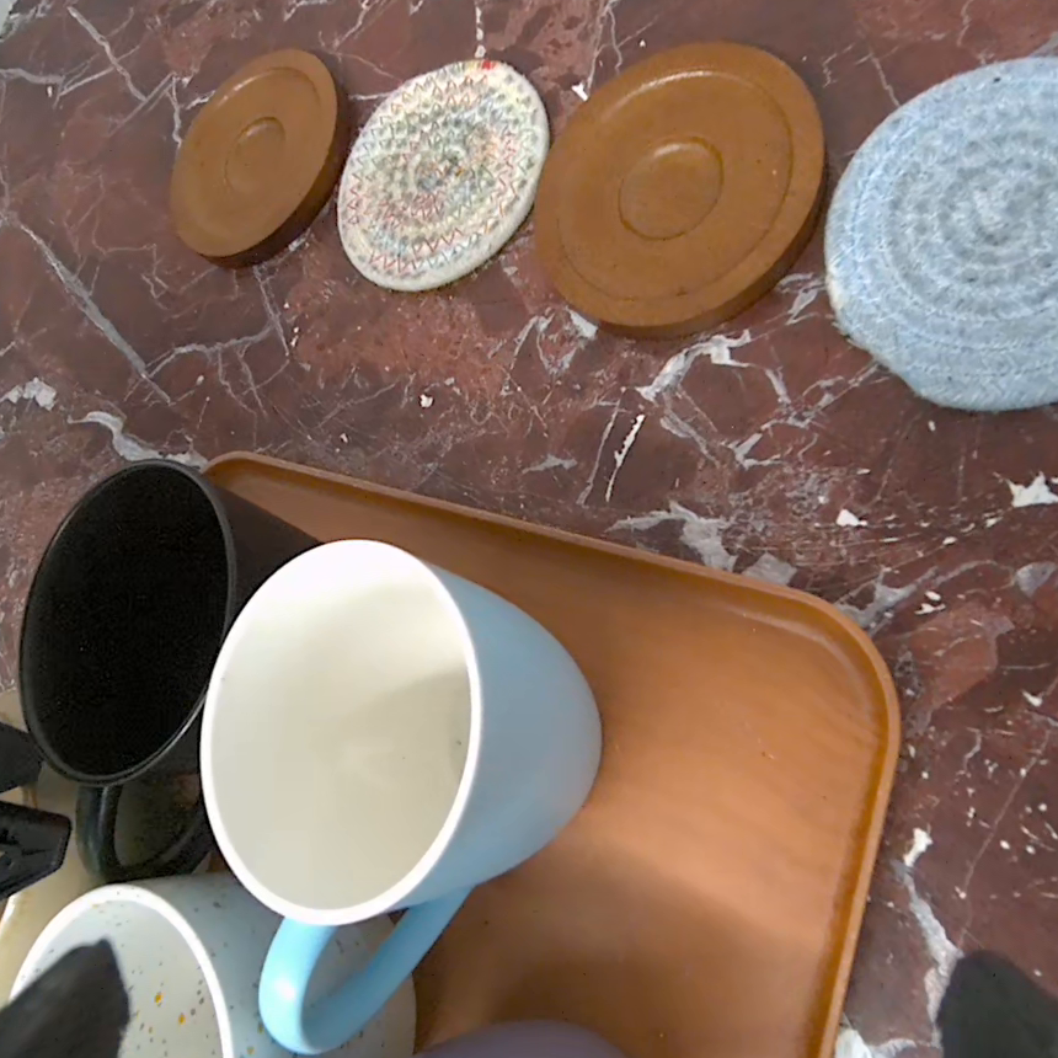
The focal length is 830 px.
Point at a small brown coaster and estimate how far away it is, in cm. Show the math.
Pixel: (677, 206)
Edges: (544, 260), (821, 121)
Apparent size = sqrt((821 - 544)^2 + (260 - 121)^2) = 310 px
Physical size ≈ 10.7 cm
Depth = focal length * physical size / apparent size = 830 * 10.7 / 310 = 28.6 cm
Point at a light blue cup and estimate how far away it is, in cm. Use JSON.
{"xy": [397, 759], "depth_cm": 26.8}
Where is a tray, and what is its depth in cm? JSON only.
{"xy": [677, 928], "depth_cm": 25.0}
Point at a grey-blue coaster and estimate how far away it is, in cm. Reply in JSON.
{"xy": [1030, 201], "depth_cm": 25.2}
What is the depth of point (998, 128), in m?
0.262
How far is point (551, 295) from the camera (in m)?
0.331
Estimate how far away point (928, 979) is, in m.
0.222
